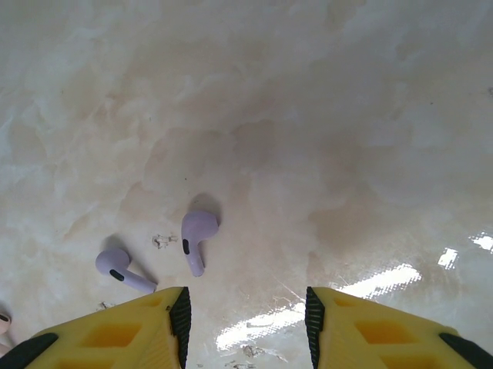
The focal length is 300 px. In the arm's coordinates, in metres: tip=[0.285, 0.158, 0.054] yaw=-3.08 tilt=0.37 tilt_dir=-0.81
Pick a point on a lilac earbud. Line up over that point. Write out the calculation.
Lilac earbud: at (112, 261)
Spot straight below the gripper: (272, 248)
Error right in the picture: about -0.077 m
Error up in the picture: about -0.009 m
Picture right, in the arm's axes = (cos(yaw), sin(yaw)) = (cos(-3.08), sin(-3.08)) = (-0.998, -0.062)
Picture up, in the arm's axes = (-sin(yaw), cos(yaw)) = (0.062, -0.998)
Move = error right * picture right + error up * picture up = -0.077 * (-0.998, -0.062) + (-0.009) * (0.062, -0.998) = (0.076, 0.014) m
New position = tip + move = (0.285, 0.158) + (0.076, 0.014) = (0.361, 0.172) m
Distance to move = sqrt(0.076^2 + 0.014^2) = 0.077 m
Already lined up (within 0.02 m)? 0.077 >= 0.02, so no
